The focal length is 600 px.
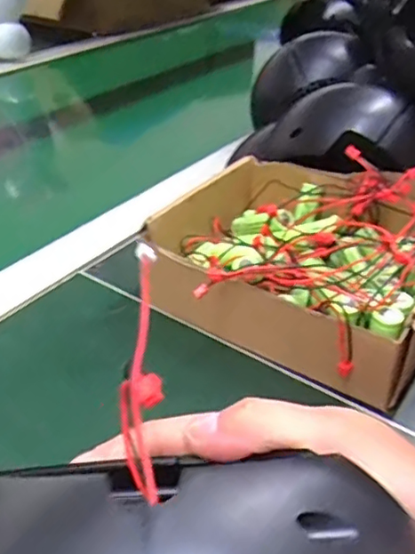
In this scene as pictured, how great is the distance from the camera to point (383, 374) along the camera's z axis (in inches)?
11.73

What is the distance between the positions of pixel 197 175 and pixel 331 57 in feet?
0.540

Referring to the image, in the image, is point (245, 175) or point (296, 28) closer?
point (245, 175)

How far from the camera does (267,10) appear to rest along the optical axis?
1229 millimetres

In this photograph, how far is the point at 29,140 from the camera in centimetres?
94.6

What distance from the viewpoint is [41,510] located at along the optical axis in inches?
5.14

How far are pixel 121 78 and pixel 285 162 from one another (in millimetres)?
745

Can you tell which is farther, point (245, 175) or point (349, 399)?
point (245, 175)

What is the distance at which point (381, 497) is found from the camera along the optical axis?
138 mm

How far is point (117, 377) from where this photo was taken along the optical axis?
337mm

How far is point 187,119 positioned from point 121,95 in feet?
0.491

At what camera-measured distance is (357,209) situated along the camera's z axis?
1.129 feet

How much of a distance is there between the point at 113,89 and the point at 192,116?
7.07 inches

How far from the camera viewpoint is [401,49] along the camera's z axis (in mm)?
443

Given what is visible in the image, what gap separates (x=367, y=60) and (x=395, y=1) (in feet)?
0.232

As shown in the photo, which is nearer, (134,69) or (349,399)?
(349,399)

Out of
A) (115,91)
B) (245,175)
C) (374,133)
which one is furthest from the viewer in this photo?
(115,91)

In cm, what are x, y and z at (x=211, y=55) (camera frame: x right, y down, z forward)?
(1.0, -46.6, 124.4)

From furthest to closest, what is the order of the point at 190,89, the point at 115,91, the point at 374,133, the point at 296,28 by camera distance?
the point at 190,89, the point at 115,91, the point at 296,28, the point at 374,133

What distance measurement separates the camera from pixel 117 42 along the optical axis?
1.031 m

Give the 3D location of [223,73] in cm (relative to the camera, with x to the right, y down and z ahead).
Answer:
(3.5, -44.3, 129.1)

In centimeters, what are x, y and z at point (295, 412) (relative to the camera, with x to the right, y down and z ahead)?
(2.8, 4.4, 20.2)

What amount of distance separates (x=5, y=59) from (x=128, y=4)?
26.9 centimetres
